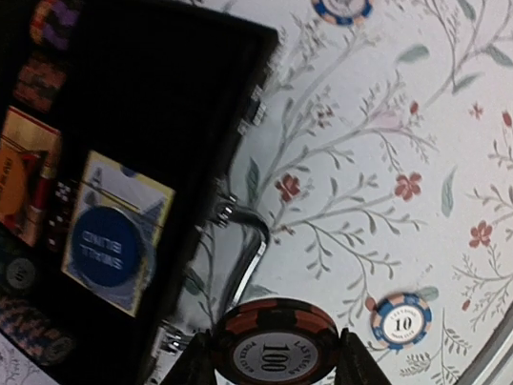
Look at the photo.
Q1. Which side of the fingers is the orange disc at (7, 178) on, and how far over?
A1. Left: 18.9 centimeters

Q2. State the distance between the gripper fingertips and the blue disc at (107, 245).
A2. Roughly 12.3 centimeters

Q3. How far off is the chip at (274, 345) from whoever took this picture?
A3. Roughly 8.6 centimeters

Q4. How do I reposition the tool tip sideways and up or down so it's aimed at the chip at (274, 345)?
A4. Left: 0.0 centimeters / up: 0.8 centimeters

